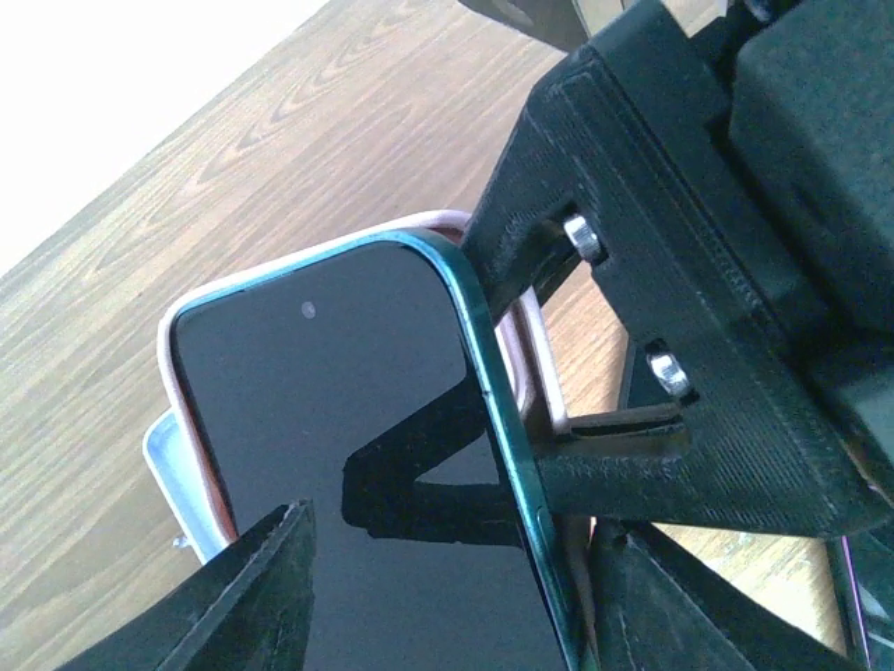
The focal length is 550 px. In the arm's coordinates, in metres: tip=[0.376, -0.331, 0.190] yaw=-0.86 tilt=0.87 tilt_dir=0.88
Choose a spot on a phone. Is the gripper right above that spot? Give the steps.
Phone: at (337, 371)
Spot straight below the gripper: (449, 538)
Gap right in the image ≈ -0.014 m
Gap up in the image ≈ 0.024 m
Image right, in the arm's axes = (cos(yaw), sin(yaw)) = (cos(-0.86), sin(-0.86)) = (0.652, -0.758)
Image up, in the arm's axes = (-sin(yaw), cos(yaw)) = (0.758, 0.652)
Move = gap right × image right + gap up × image up = -0.014 × (0.652, -0.758) + 0.024 × (0.758, 0.652) = (0.009, 0.026) m
New position = tip + move = (0.376, -0.331) + (0.009, 0.026) = (0.385, -0.305) m
Distance to move = √(0.009² + 0.026²) = 0.028 m
Lined up (within 0.02 m)? 0.028 ≥ 0.02, so no
